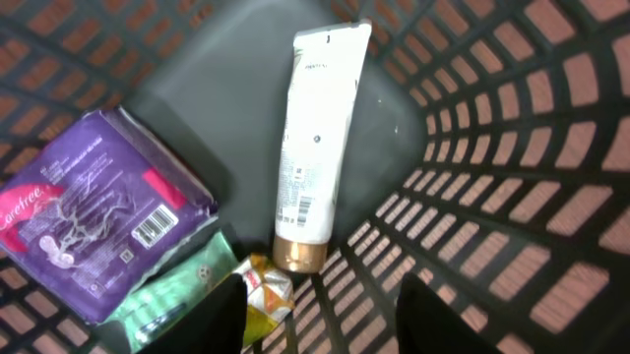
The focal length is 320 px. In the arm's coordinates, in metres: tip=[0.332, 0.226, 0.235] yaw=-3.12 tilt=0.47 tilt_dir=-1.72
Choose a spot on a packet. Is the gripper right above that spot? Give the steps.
Packet: at (154, 306)
Going straight down, the gripper lands at: (297, 220)
Error right in the image: about -0.123 m
Error up in the image: about -0.078 m
Image right, in the arm's axes = (cos(yaw), sin(yaw)) = (cos(-3.12), sin(-3.12)) = (-1.000, -0.022)
Image up, in the arm's axes = (-sin(yaw), cos(yaw)) = (0.022, -1.000)
Move = error right * image right + error up * image up = -0.123 * (-1.000, -0.022) + (-0.078) * (0.022, -1.000) = (0.121, 0.081) m
Target = tip + move = (0.332, 0.226) + (0.121, 0.081) = (0.453, 0.307) m
Distance to move = sqrt(0.121^2 + 0.081^2) = 0.146 m
Lined up (within 0.02 m)? 0.146 >= 0.02, so no
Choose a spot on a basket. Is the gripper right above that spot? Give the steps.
Basket: at (482, 207)
Going straight down, the gripper lands at: (297, 220)
Error right in the image: about 0.103 m
Error up in the image: about 0.019 m
Image right, in the arm's axes = (cos(yaw), sin(yaw)) = (cos(-3.12), sin(-3.12)) = (-1.000, -0.022)
Image up, in the arm's axes = (-sin(yaw), cos(yaw)) = (0.022, -1.000)
Move = error right * image right + error up * image up = 0.103 * (-1.000, -0.022) + 0.019 * (0.022, -1.000) = (-0.103, -0.021) m
Target = tip + move = (0.332, 0.226) + (-0.103, -0.021) = (0.229, 0.205) m
Distance to move = sqrt((-0.103)^2 + (-0.021)^2) = 0.105 m
Lined up (within 0.02 m)? 0.105 >= 0.02, so no
